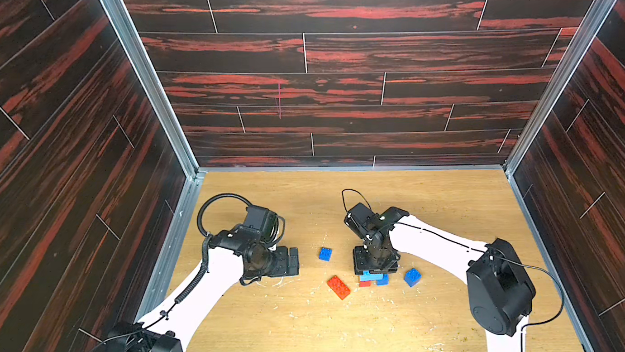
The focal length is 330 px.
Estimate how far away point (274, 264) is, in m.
0.743
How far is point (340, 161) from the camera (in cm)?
123.7
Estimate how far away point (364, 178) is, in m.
1.199
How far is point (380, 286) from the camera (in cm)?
93.2
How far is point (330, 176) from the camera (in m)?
1.205
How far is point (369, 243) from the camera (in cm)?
69.0
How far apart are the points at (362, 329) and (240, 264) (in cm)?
43.8
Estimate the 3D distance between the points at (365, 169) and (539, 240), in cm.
62.8
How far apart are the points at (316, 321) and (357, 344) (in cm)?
12.2
